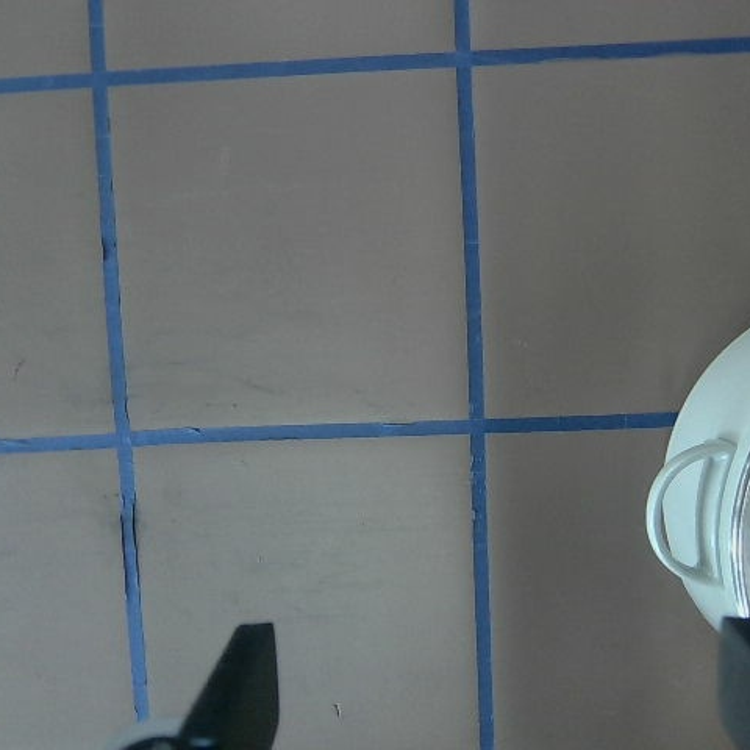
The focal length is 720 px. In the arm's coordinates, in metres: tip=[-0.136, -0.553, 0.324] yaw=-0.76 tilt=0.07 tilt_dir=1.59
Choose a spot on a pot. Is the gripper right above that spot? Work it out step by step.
Pot: at (730, 405)
Where the gripper would land: (477, 435)
Error right in the image ≈ 0.132 m
Error up in the image ≈ 0.029 m
Image right, in the arm's axes = (cos(yaw), sin(yaw)) = (cos(-0.76), sin(-0.76)) = (0.725, -0.689)
Image up, in the arm's axes = (-sin(yaw), cos(yaw)) = (0.689, 0.725)
Move = error right × image right + error up × image up = 0.132 × (0.725, -0.689) + 0.029 × (0.689, 0.725) = (0.116, -0.070) m
New position = tip + move = (-0.136, -0.553) + (0.116, -0.070) = (-0.020, -0.623) m
Distance to move = √(0.116² + (-0.070)²) = 0.135 m
Lined up (within 0.02 m)? 0.135 ≥ 0.02, so no
